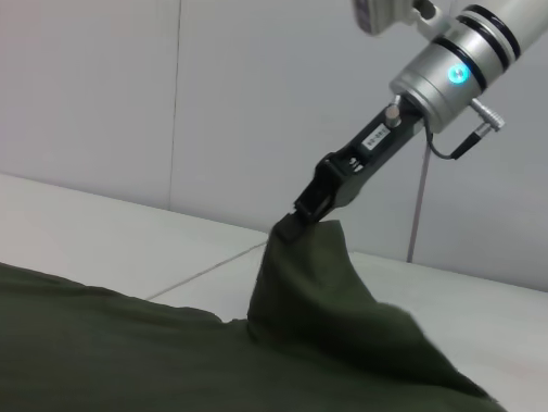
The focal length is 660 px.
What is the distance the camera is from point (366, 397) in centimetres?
48.2

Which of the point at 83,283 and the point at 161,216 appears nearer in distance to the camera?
the point at 83,283

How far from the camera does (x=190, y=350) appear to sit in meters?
0.529

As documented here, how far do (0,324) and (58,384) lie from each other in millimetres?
110

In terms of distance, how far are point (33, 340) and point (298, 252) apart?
224mm

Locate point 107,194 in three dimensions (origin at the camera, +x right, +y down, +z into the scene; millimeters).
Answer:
(-260, -19, 1026)

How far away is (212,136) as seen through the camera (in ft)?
3.090

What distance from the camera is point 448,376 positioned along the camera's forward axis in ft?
1.656

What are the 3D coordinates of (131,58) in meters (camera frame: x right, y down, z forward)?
(-0.207, -0.215, 0.967)

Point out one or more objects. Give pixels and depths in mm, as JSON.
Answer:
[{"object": "pale wall", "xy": [120, 77], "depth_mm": 980}]

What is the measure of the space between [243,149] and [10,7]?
1.452ft

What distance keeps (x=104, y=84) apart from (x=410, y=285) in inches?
21.30

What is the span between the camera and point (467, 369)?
0.572m

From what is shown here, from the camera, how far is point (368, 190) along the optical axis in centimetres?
86.7

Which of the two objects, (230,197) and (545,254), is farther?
(230,197)

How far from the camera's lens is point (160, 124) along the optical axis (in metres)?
0.970

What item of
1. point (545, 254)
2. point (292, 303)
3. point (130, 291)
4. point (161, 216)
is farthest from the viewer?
point (161, 216)

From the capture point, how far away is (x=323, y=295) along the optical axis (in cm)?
52.7
